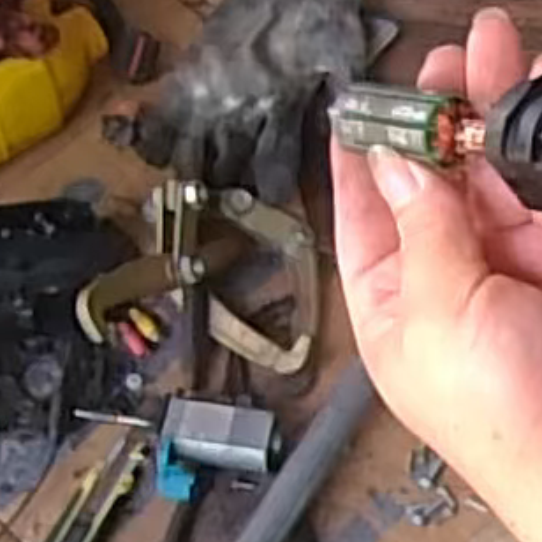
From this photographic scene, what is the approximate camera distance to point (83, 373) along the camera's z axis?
790 millimetres

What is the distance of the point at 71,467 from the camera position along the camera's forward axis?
755mm

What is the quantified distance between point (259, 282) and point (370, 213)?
44.1cm

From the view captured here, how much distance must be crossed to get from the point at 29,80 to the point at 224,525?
34.0 centimetres

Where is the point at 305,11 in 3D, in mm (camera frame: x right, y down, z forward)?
(24, -180, 825)

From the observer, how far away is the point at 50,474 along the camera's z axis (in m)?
0.755

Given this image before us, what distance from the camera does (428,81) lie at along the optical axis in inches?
13.77

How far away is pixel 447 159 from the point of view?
0.337 metres

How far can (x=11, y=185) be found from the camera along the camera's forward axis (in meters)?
0.879

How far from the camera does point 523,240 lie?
34.5 cm

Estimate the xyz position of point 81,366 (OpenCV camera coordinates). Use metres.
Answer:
(-0.127, 0.065, 0.793)

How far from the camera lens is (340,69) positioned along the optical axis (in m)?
0.801

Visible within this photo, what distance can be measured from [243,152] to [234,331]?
12.3cm

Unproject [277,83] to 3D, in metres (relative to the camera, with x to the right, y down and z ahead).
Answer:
(0.004, -0.126, 0.801)

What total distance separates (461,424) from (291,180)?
1.632ft

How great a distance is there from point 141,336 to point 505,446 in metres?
0.521

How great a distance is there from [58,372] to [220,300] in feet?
0.390

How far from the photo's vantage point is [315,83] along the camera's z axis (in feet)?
2.607
